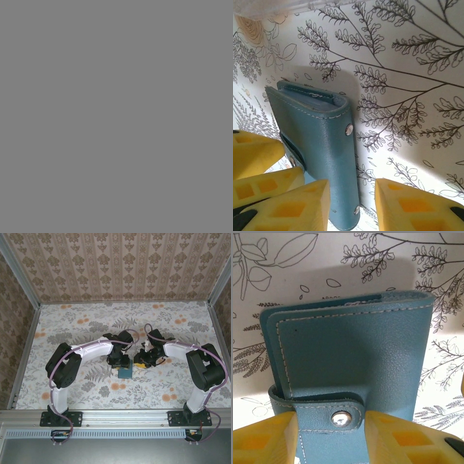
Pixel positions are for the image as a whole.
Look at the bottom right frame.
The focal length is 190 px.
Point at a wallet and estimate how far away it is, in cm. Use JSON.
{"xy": [351, 345], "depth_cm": 7.8}
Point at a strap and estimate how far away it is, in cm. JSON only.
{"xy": [316, 404], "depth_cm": 8.8}
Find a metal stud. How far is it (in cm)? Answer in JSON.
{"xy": [340, 418], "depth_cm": 9.1}
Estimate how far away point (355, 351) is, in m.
0.079
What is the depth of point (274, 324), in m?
0.072
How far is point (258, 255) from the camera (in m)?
0.075
